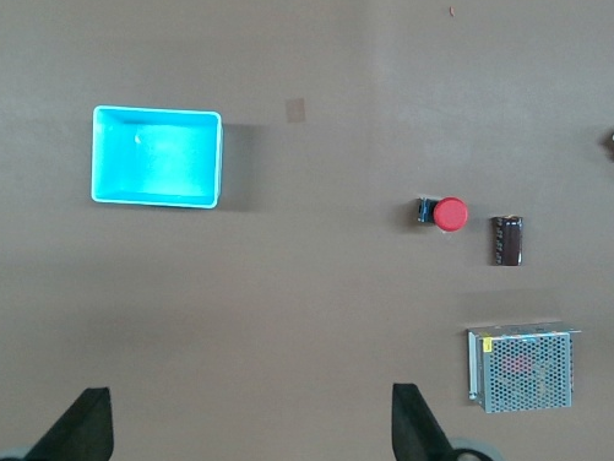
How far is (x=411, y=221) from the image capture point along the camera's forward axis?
0.617 m

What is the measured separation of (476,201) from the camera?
618 mm

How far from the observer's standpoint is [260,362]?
62.7 centimetres

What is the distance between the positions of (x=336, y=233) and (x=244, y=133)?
0.173m

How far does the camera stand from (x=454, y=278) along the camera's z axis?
0.628 m

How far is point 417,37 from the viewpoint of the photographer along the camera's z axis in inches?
23.31

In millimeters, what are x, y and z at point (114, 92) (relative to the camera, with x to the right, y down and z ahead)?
(-243, -174, 582)

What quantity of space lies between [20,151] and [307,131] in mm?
367

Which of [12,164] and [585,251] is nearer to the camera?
[12,164]

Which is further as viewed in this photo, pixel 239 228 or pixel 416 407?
pixel 239 228

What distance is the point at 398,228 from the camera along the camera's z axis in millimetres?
618

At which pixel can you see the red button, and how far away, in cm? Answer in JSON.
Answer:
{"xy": [449, 213], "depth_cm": 54.0}

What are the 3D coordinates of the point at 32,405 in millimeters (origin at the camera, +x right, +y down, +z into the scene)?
(-367, 234, 619)

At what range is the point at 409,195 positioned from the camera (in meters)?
0.614

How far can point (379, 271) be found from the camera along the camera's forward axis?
62.2cm

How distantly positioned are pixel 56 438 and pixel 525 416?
67.1cm

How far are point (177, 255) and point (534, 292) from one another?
1.537 ft

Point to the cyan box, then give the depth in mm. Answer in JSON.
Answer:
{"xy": [155, 157], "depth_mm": 592}
